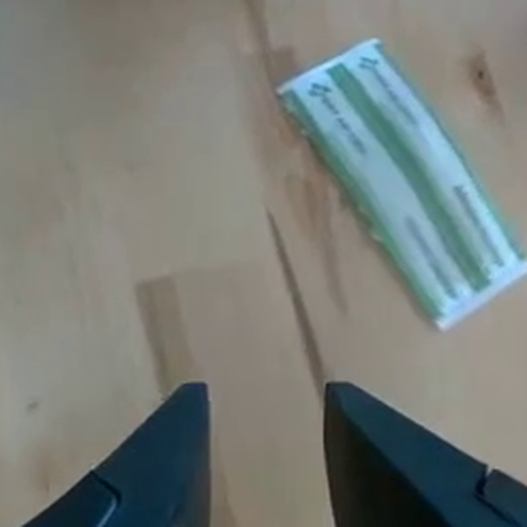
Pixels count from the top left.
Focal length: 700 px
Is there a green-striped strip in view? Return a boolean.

true

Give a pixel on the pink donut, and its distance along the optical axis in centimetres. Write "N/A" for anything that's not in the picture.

N/A

